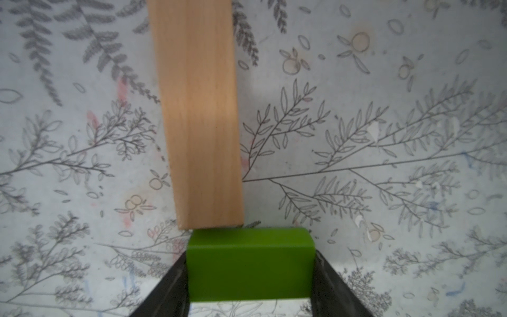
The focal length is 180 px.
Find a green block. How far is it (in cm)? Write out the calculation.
Position in the image: (243, 264)
Edges: (186, 265), (313, 263)
Apparent size = √((313 − 186)² + (265 − 263)²) = 127 px
True size ≈ 5.9 cm
Depth = focal length × true size ÷ apparent size = 180 × 5.9 ÷ 127 = 8.4 cm
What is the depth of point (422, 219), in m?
0.105
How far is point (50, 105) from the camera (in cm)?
7.9
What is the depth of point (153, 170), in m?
0.087
